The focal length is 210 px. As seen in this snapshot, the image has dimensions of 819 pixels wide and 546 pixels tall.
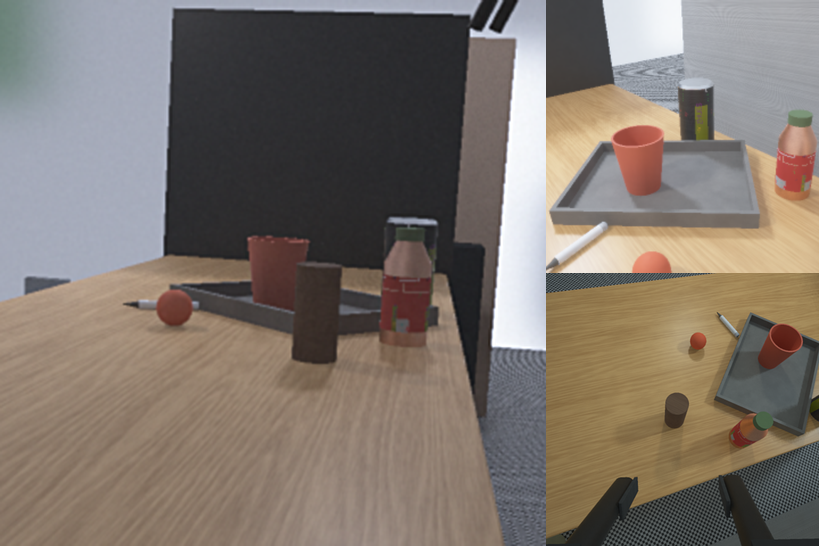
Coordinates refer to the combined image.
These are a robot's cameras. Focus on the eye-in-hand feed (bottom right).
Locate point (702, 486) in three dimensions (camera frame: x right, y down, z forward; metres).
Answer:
(0.115, 0.427, 1.194)

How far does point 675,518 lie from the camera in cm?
112.4

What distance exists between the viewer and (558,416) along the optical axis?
1.451 ft

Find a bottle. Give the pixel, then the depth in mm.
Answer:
[751,429], 366 mm

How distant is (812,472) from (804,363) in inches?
39.71

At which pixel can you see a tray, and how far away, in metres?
(772,385), 0.513 metres

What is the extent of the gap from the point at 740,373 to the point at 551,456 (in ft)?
1.438

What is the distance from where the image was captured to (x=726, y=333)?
1.838ft

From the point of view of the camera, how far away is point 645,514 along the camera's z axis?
3.672 ft

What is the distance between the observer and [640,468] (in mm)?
421

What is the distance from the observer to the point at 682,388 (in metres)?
0.491

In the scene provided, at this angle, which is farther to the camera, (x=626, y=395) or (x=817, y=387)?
(x=817, y=387)

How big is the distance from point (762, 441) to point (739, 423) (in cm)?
10.0

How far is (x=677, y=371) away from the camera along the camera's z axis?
1.656ft

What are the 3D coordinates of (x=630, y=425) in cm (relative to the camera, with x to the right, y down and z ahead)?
(-10.8, 3.4, 44.9)

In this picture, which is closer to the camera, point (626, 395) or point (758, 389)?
point (626, 395)

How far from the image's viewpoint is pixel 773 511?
1.178 meters

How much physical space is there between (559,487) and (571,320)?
14.95 inches

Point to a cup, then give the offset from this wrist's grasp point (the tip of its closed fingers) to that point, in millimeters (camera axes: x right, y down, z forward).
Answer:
(784, 341), offset (246, -209, 365)

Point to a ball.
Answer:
(698, 340)

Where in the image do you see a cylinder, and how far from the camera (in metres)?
(676,410), 0.376 metres

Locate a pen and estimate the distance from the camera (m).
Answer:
(728,325), 0.558 m
